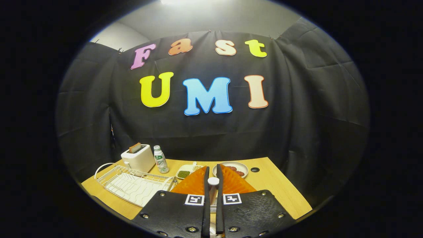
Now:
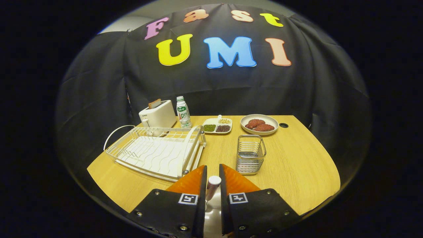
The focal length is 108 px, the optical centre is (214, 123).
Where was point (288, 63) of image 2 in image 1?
[265, 104]
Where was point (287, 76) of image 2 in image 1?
[263, 118]
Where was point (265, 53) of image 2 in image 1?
[242, 95]
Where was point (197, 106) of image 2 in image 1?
[175, 151]
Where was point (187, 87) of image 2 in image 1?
[166, 132]
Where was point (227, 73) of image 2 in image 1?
[203, 120]
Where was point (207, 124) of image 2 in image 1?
[182, 170]
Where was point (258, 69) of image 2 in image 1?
[234, 114]
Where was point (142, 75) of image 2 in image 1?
[125, 111]
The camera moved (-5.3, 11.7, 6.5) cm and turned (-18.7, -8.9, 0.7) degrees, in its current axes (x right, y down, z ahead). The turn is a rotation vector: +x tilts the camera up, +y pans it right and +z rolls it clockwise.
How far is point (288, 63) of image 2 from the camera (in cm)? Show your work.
Match in image 1: (265, 104)
Lens distortion: too large to triangulate
Depth by eye ≈ 53.8 cm
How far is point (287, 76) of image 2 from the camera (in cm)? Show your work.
Match in image 1: (263, 118)
Lens distortion: too large to triangulate
Depth by eye ≈ 59.3 cm
